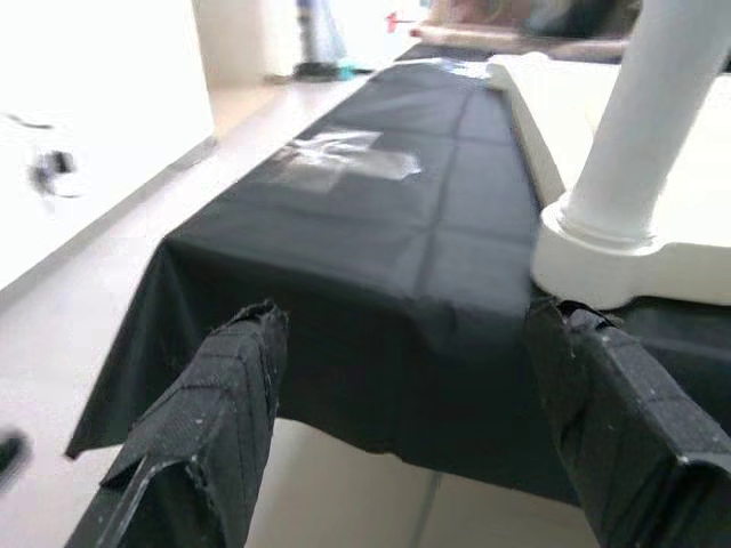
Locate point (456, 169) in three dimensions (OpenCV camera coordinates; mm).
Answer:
(67, -77, 365)

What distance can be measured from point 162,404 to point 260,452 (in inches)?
0.84

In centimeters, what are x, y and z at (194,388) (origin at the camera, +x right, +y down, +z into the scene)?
(-2.6, 1.8, 7.0)

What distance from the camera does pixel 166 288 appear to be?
0.275 meters

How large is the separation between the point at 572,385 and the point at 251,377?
55 mm

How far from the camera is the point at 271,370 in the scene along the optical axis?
0.311 feet

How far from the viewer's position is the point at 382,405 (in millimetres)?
261

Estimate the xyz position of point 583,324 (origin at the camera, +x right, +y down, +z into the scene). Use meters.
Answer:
(0.038, 0.010, 0.084)

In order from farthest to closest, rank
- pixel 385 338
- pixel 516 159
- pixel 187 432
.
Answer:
1. pixel 516 159
2. pixel 385 338
3. pixel 187 432

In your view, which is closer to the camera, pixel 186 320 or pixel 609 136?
pixel 609 136

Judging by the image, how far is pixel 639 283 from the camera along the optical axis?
22.7 centimetres

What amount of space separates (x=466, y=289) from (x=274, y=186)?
0.530 feet

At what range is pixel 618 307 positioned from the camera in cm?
23.3

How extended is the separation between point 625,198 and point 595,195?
0.012 m

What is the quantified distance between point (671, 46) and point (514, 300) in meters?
0.124

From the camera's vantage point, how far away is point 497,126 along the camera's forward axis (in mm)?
449

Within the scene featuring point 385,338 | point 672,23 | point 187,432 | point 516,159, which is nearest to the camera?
point 187,432

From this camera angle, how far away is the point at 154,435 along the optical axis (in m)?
0.062

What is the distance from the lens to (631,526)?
0.223ft

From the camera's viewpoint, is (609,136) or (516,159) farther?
(516,159)

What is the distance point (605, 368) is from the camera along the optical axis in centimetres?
7.3

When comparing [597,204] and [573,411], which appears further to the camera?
[597,204]

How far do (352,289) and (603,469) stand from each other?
0.182 m
